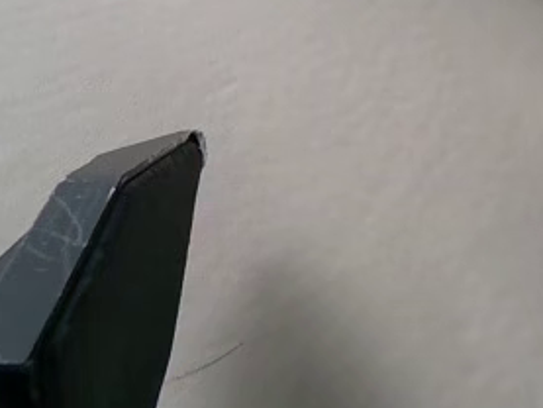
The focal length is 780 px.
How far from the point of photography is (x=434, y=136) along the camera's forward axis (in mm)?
144

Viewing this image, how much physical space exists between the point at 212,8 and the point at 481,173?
0.061 meters

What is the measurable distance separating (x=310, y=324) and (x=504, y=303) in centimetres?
3.4

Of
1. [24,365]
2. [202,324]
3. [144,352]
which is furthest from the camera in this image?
[202,324]

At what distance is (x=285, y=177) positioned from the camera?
0.446 ft

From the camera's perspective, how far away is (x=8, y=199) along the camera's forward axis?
0.415 feet

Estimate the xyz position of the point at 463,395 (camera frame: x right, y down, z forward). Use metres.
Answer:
(0.030, 0.030, 0.120)

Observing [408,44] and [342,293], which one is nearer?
[342,293]

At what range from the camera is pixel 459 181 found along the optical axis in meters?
0.140

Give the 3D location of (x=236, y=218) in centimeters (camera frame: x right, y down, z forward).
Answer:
(-0.5, 0.2, 13.1)

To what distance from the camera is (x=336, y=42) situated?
0.153 meters

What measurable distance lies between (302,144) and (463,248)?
3.4cm

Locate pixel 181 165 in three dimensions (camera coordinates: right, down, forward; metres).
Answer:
(-0.011, -0.005, 0.099)

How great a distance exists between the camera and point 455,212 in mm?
137

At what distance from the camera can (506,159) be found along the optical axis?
0.144m

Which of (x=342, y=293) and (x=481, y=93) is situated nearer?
(x=342, y=293)

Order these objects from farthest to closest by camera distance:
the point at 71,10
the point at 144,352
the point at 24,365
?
the point at 71,10, the point at 144,352, the point at 24,365

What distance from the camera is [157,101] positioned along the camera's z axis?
0.459ft

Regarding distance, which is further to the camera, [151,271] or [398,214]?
[398,214]

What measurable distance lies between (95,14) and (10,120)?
1.07 inches

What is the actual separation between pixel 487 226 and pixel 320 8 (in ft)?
0.185

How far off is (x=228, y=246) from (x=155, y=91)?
0.107 feet

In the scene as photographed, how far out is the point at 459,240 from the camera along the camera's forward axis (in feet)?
0.440
